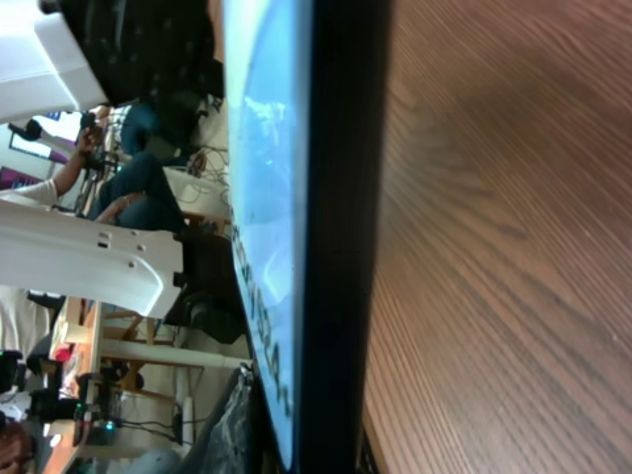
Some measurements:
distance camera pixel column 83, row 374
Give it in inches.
54.7 inches, roughly.
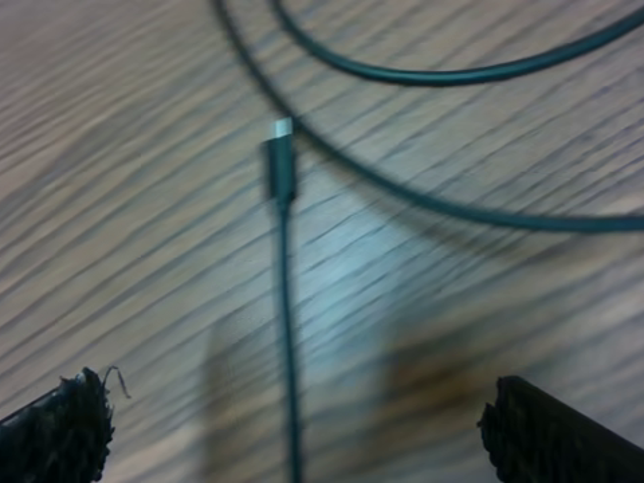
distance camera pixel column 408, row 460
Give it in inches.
5.2 inches, roughly.
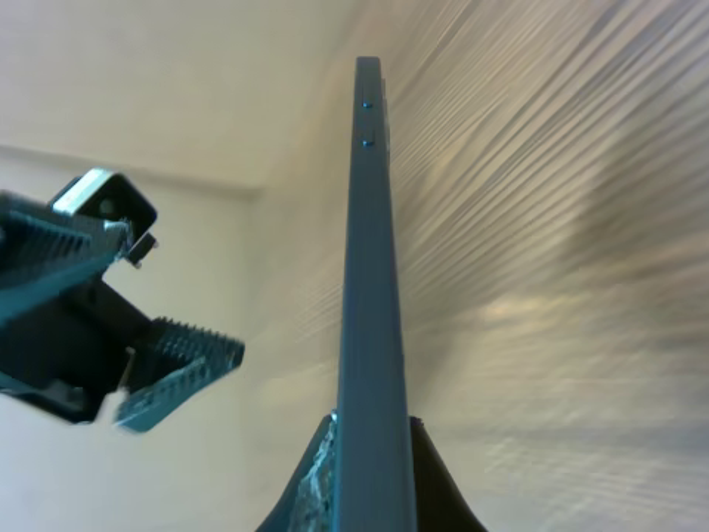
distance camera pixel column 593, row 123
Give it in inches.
8.9 inches, roughly.
